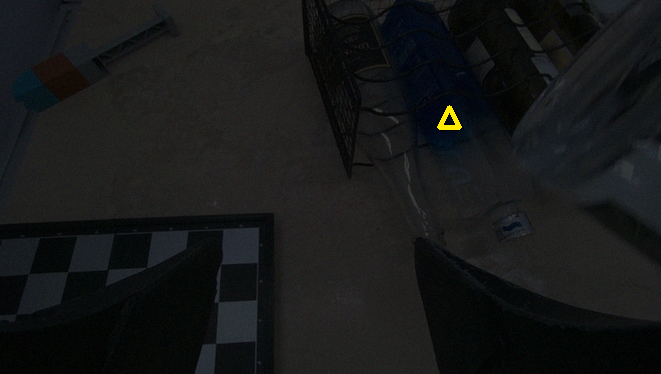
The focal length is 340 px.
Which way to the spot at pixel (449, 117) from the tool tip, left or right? right
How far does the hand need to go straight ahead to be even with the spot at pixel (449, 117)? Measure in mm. 208 mm
